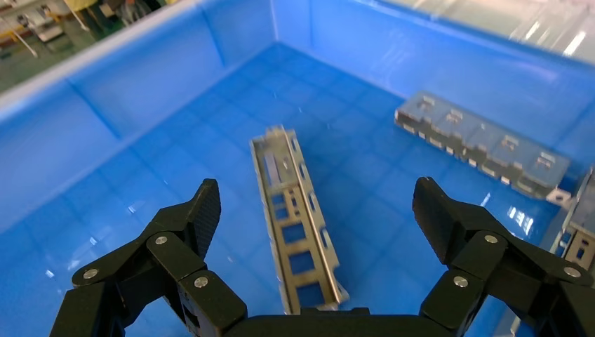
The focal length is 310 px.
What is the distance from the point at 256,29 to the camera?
1.057 feet

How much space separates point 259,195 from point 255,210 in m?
0.013

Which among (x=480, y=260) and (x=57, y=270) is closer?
(x=480, y=260)

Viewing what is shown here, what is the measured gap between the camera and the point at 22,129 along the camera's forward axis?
21.6 centimetres

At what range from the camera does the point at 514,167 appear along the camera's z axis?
206 mm

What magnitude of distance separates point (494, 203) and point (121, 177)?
0.289m

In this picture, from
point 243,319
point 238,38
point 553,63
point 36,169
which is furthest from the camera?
point 238,38

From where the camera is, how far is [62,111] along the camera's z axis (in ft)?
0.752

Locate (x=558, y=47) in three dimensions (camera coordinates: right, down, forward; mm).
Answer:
(267, -128, 311)

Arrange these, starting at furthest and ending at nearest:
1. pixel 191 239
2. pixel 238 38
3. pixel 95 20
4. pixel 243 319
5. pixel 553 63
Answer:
pixel 95 20 > pixel 238 38 > pixel 553 63 > pixel 191 239 > pixel 243 319

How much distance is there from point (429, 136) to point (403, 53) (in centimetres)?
7.2

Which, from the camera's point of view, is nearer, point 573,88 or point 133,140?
point 573,88

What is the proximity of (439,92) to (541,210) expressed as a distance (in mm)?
112

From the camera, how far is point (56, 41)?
7.071 ft

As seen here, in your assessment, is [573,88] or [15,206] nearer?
[573,88]

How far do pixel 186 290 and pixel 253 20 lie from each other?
0.301 meters

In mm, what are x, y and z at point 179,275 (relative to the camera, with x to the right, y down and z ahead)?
(-34, 30, 88)

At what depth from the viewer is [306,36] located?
1.023 feet

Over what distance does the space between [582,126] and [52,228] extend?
0.382 meters

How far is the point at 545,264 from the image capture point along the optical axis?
94 mm

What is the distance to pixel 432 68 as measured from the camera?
239 millimetres

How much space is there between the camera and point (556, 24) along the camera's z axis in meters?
0.329

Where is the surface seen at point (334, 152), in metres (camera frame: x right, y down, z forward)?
(0.029, -0.016, 0.250)
